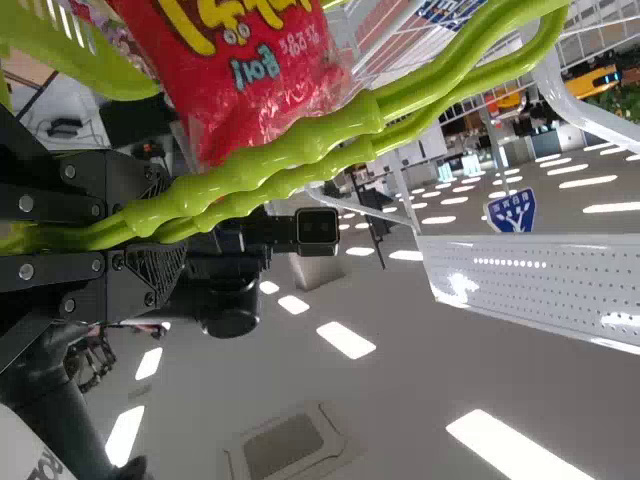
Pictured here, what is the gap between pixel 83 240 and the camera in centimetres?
13.5

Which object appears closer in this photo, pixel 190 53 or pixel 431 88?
pixel 431 88

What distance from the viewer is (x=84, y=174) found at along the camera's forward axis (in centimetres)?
13.4

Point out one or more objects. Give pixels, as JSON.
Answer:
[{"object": "green basket", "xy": [105, 65]}]

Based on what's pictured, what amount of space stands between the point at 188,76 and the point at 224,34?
28 millimetres

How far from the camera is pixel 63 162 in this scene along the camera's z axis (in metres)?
0.126

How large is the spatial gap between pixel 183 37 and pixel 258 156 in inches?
4.33

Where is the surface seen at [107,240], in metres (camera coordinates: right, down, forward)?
(-0.075, 0.002, 0.137)

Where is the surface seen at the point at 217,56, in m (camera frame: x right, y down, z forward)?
(-0.050, -0.089, 0.193)

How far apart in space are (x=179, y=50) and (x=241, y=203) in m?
0.104

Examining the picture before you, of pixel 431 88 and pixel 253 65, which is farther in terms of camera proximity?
pixel 253 65

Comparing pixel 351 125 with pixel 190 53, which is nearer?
pixel 351 125

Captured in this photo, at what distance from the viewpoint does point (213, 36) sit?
19.2 cm

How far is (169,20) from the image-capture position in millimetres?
188

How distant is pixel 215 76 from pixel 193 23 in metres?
0.027

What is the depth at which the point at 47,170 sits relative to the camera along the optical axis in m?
0.122

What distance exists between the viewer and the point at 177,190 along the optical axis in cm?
12.3

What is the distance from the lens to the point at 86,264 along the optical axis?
0.426 feet
